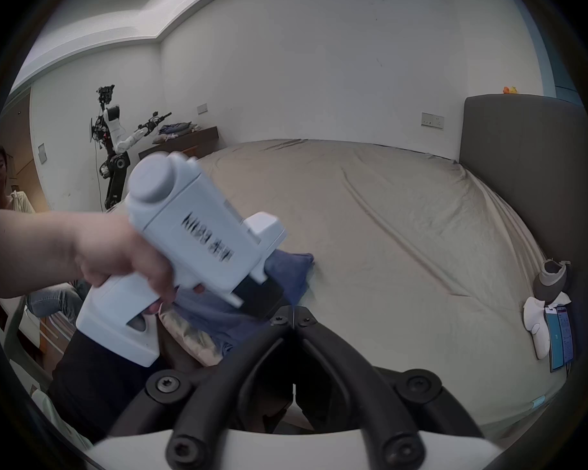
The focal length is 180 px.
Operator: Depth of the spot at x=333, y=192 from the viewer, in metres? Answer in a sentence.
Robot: It's 0.529 m away.
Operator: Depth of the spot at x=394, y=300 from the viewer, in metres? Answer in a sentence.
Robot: It's 0.233 m away.
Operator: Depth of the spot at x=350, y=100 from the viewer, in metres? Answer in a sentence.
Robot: It's 1.048 m away.
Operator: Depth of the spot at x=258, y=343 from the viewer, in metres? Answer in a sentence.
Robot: It's 0.069 m away.
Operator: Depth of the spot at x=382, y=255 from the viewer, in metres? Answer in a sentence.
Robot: It's 0.307 m away.
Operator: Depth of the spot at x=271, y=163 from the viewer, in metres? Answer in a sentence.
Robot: It's 0.862 m away.
